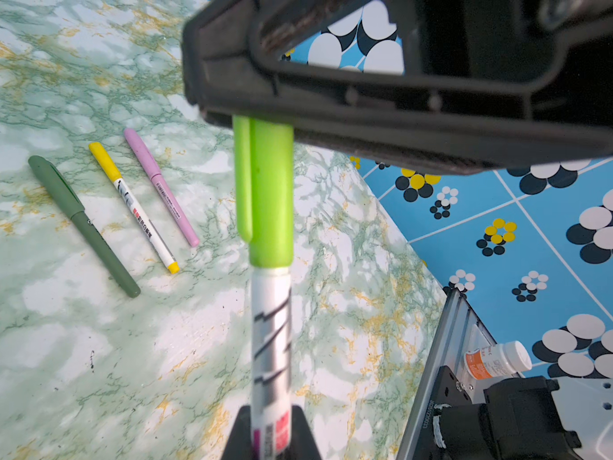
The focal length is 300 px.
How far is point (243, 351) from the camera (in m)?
0.294
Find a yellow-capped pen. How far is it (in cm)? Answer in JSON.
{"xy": [134, 207], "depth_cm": 28.3}
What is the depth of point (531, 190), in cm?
51.2
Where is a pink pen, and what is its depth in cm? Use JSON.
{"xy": [162, 186], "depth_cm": 31.0}
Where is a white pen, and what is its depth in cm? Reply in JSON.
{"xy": [270, 343], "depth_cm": 7.0}
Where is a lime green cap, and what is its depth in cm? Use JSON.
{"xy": [267, 195], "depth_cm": 6.6}
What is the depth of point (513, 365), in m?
0.461
